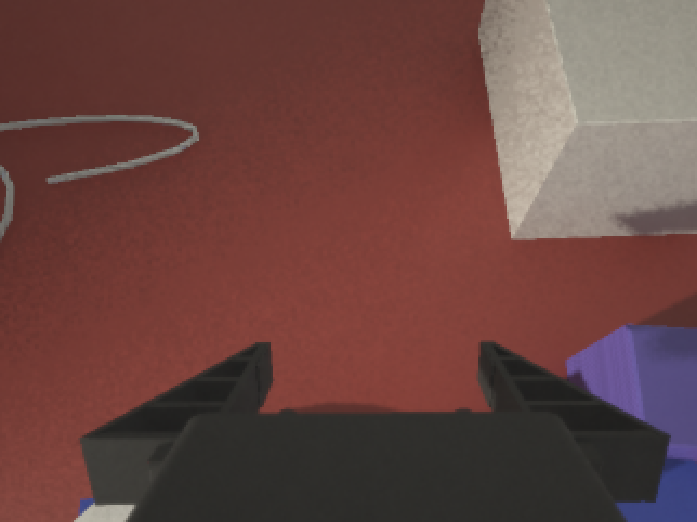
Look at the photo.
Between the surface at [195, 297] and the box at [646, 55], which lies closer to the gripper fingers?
The surface at [195, 297].
